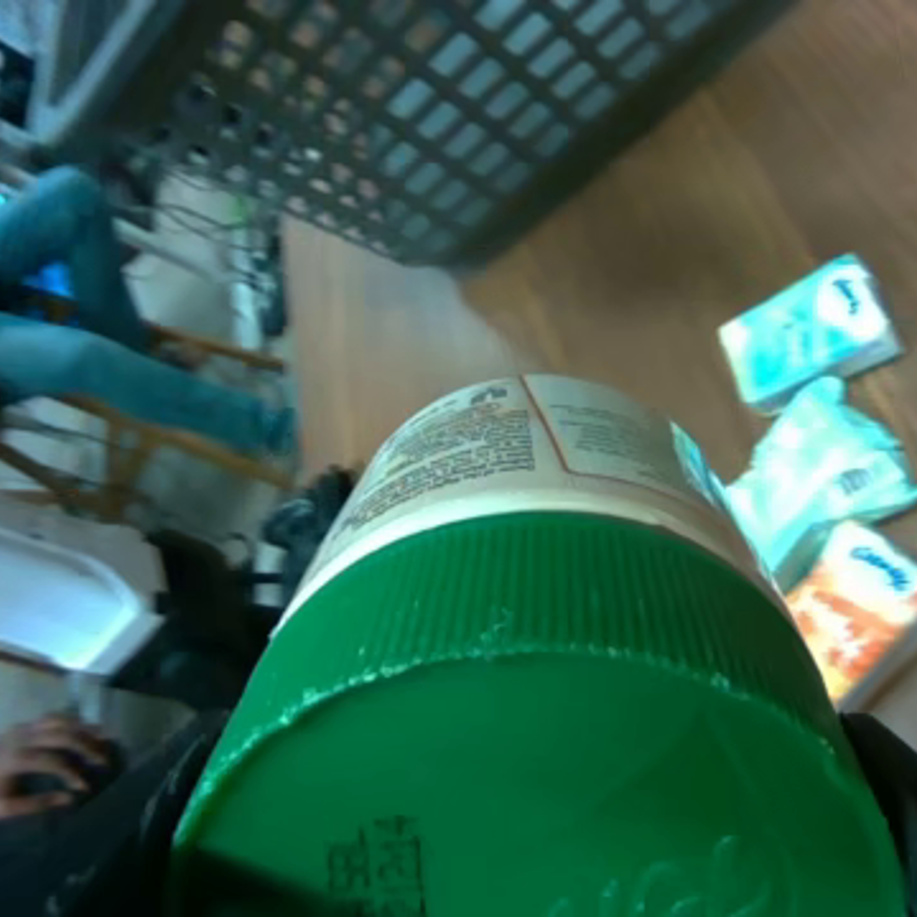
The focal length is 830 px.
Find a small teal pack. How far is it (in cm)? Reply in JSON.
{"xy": [813, 332], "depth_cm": 39.2}
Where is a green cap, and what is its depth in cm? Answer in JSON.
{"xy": [531, 739], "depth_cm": 6.8}
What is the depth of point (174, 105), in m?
0.424
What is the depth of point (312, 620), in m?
0.081
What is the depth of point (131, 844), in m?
0.063
